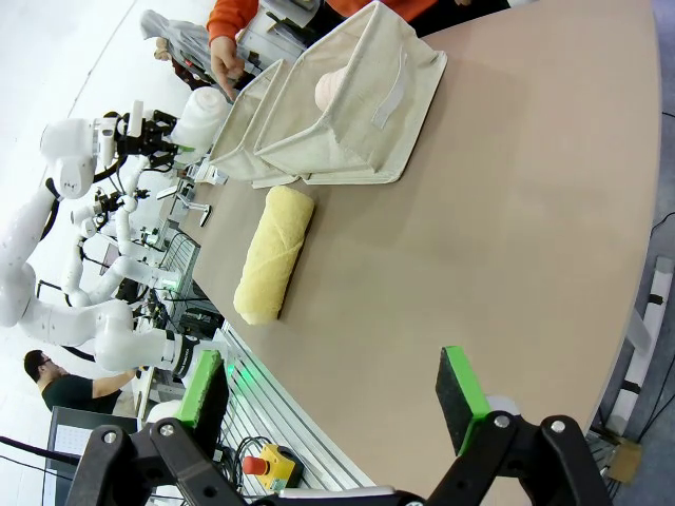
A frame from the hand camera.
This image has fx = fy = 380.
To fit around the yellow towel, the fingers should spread 76 millimetres.
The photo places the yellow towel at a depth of 590 millimetres.
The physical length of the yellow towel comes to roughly 223 millimetres.
